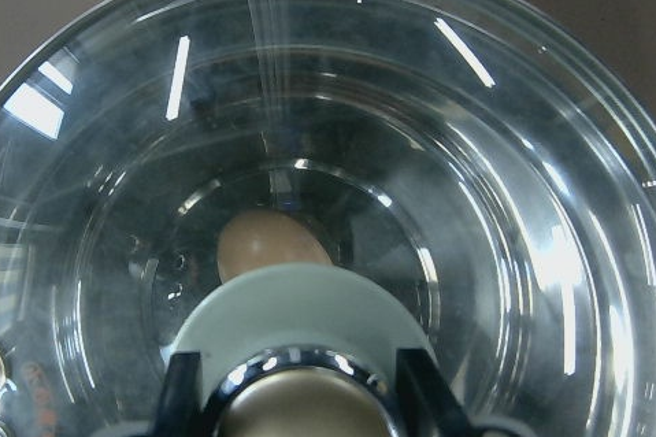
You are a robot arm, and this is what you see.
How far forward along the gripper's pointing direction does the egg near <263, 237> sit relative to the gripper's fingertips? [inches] 3.8 in
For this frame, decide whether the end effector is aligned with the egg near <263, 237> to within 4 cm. Yes
